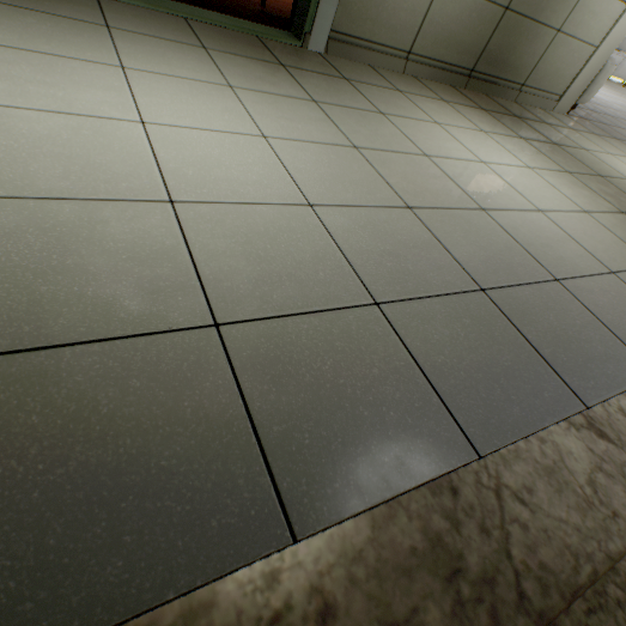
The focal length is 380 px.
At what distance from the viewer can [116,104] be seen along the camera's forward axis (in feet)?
4.83

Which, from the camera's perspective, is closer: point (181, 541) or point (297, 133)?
point (181, 541)

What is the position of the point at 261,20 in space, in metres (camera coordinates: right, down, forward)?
(-0.41, -2.32, 3.07)

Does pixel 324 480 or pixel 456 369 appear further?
pixel 456 369

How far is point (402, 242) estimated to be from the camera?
1.47 meters

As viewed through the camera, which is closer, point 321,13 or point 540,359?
point 540,359

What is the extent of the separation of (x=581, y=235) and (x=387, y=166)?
117cm

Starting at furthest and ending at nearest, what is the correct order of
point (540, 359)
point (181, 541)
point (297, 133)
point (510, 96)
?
point (510, 96) → point (297, 133) → point (540, 359) → point (181, 541)

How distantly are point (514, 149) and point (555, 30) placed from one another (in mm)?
1930

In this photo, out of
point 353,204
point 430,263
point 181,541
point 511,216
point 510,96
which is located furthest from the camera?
point 510,96

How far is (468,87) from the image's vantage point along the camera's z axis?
3849 millimetres

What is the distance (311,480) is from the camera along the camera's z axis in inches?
29.3

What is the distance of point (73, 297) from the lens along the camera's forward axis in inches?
33.2

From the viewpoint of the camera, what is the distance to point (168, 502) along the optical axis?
2.10ft

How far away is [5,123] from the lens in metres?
1.17

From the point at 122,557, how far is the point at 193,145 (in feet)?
4.43

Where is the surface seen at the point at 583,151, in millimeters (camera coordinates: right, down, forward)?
(2512, -1499, 3655)

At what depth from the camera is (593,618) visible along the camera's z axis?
925 millimetres

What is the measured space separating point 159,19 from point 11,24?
0.92 metres

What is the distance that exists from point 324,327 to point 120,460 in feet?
1.88

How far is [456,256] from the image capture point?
153 cm

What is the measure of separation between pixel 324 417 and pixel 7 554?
0.57m

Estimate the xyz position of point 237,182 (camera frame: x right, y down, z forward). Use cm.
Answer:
(-27, -47, 138)
